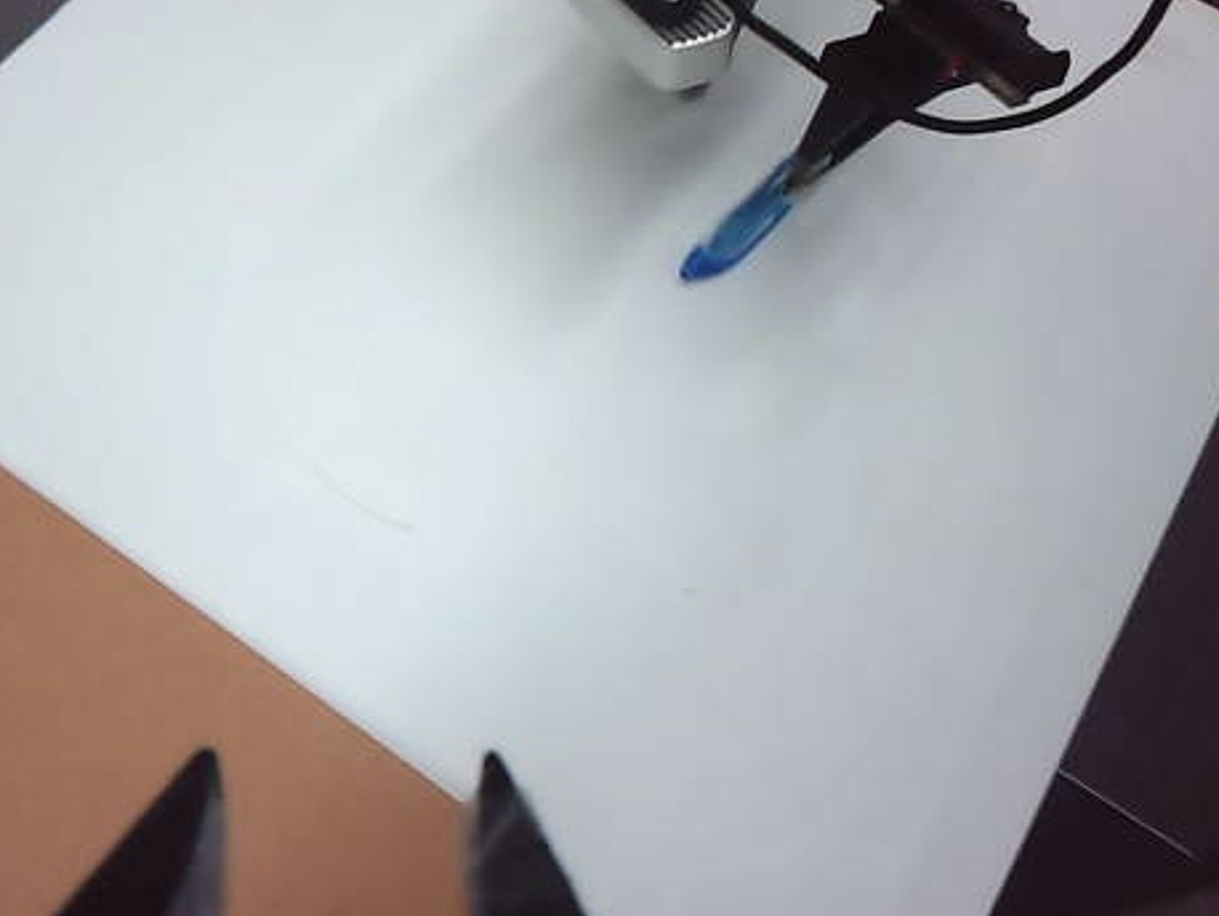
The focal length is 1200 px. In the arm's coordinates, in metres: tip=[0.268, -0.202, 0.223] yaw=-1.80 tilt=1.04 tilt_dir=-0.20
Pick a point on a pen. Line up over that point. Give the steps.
Pen: at (757, 225)
Where the gripper would land: below the picture
Error right in the picture: about 0.102 m
Error up in the picture: about 0.239 m
Picture right, in the arm's axes = (cos(yaw), sin(yaw)) = (cos(-1.80), sin(-1.80)) = (-0.227, -0.974)
Picture up, in the arm's axes = (-sin(yaw), cos(yaw)) = (0.974, -0.227)
Move = error right * picture right + error up * picture up = 0.102 * (-0.227, -0.974) + 0.239 * (0.974, -0.227) = (0.210, -0.154) m
New position = tip + move = (0.268, -0.202) + (0.210, -0.154) = (0.478, -0.356) m
Length of the move = sqrt(0.210^2 + (-0.154)^2) = 0.260 m
Lined up to begin with (within 0.02 m)? 0.260 >= 0.02, so no
